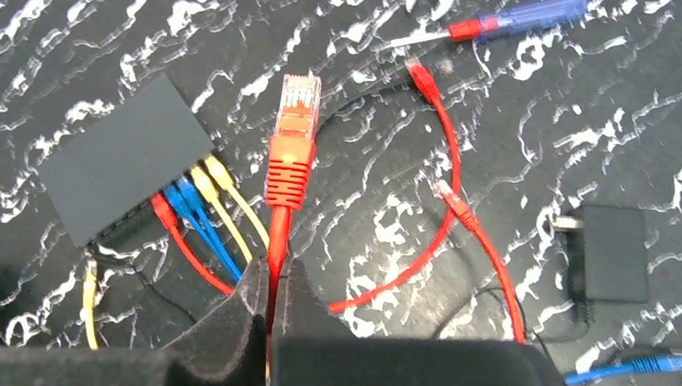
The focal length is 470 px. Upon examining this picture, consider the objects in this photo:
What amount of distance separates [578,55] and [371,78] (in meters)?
0.18

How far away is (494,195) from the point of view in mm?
409

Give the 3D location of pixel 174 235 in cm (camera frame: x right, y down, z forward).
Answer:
(-15.1, 3.8, 41.1)

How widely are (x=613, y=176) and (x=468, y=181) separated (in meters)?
0.12

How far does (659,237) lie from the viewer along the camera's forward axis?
0.39 meters

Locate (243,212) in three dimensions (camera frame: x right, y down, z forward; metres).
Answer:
(-0.090, 0.018, 0.426)

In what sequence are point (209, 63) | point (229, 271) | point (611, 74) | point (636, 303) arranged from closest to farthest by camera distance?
point (636, 303), point (229, 271), point (611, 74), point (209, 63)

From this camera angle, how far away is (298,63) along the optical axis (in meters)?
0.46

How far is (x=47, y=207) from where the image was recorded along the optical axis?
448 millimetres

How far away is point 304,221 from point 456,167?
14.0cm

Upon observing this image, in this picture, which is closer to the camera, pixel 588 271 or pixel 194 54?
pixel 588 271

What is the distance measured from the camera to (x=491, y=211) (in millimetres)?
405

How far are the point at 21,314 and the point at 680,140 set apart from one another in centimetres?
60.7

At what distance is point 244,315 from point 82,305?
40.1 centimetres

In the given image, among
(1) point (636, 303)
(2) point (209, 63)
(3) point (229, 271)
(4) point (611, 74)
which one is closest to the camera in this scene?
(1) point (636, 303)

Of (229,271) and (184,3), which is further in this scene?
(184,3)

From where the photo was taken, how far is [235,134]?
44.8 centimetres

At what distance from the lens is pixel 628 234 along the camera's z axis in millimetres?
361

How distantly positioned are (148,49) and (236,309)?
0.46 metres

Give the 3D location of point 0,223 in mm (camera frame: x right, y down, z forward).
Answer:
(-349, 30, 448)

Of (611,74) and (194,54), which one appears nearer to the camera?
(611,74)

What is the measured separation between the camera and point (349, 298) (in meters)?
0.40

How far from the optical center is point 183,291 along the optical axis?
41.1 cm
